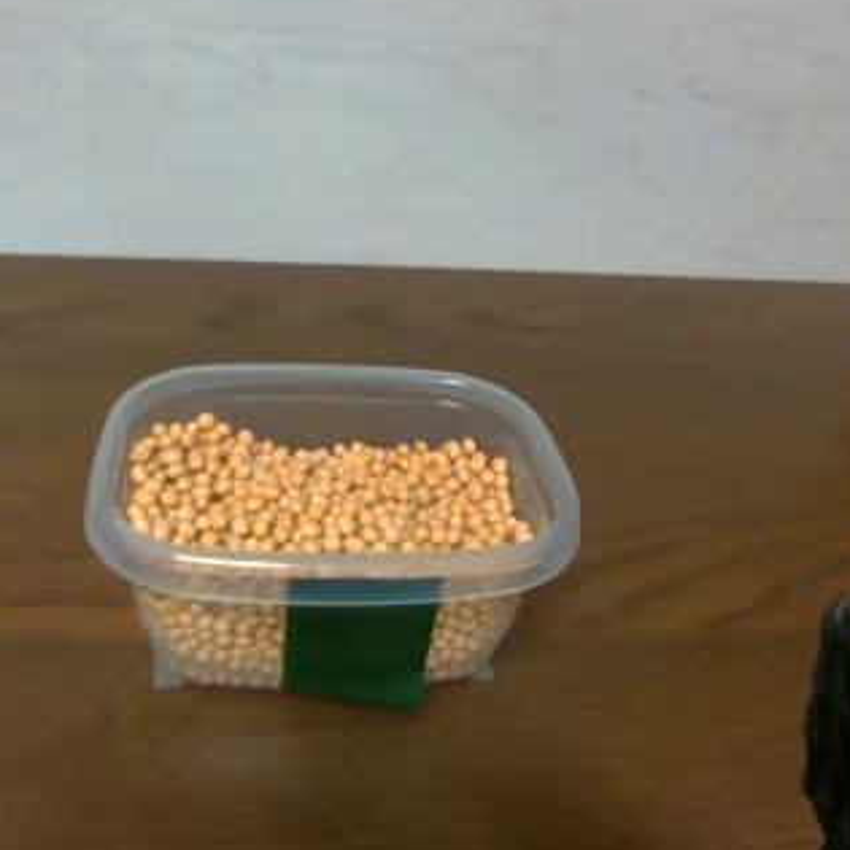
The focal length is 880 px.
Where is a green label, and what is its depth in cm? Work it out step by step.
Position in the image: (354, 646)
Edges: (288, 631), (428, 645)
Span in the image = √((428 - 288)² + (645 - 631)²) = 141 px
Actual span ≈ 4.5 cm
Depth = focal length · actual span / span in the image = 880 · 4.5 / 141 = 28.1 cm
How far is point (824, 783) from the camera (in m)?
0.089
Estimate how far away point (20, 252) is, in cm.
59.2
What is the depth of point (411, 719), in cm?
29.6
